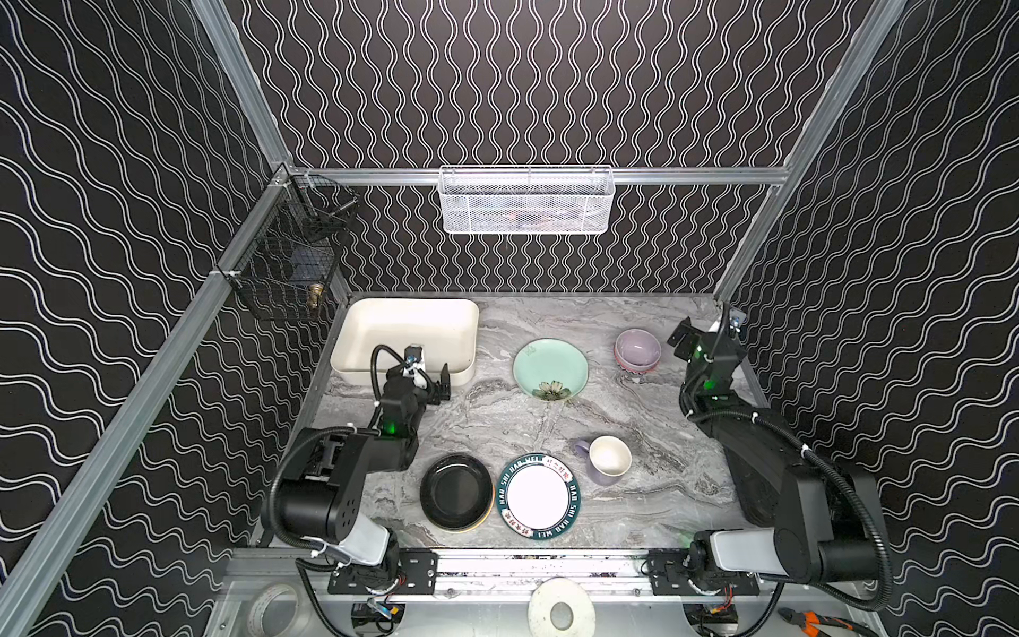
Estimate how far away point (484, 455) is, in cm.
91.4
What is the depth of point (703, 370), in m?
0.661
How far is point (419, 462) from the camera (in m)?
0.900
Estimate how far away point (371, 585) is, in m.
0.694
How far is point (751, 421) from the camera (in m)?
0.581
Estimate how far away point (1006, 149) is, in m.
0.525
